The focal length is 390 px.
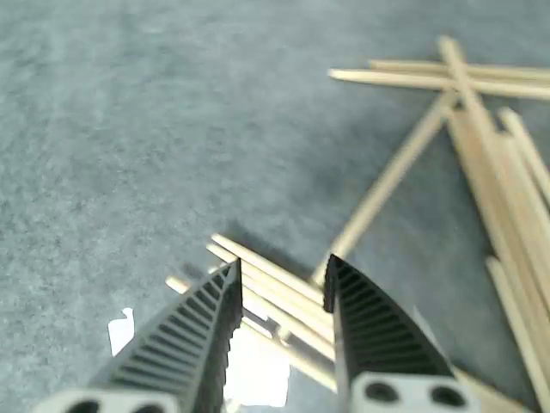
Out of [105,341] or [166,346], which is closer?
[166,346]

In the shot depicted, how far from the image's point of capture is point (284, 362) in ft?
0.623

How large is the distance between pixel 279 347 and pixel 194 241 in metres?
0.067

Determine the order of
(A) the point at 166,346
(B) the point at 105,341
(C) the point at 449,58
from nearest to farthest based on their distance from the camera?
(A) the point at 166,346, (C) the point at 449,58, (B) the point at 105,341

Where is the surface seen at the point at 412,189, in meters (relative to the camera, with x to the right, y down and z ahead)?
(0.065, -0.008, 0.182)

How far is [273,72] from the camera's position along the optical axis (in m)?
0.182

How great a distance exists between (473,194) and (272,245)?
96mm

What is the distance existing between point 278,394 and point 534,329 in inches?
4.89

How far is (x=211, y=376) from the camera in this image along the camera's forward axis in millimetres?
89

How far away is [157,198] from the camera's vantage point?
19.5 cm

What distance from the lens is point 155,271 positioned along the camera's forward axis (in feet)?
0.657

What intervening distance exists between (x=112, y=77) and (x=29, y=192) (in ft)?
0.244

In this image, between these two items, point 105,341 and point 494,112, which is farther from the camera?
point 105,341

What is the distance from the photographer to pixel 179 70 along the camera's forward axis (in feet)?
0.614

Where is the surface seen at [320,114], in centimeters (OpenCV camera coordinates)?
(2.3, -4.3, 18.2)

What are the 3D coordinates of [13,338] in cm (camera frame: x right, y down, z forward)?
(-14.3, 7.3, 21.4)

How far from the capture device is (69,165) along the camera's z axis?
0.652ft

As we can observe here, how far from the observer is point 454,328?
0.616 ft

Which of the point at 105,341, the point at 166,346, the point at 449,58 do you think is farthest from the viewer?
the point at 105,341

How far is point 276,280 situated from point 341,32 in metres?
0.119

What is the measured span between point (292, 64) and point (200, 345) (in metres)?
0.136

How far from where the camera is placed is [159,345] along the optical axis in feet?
0.294
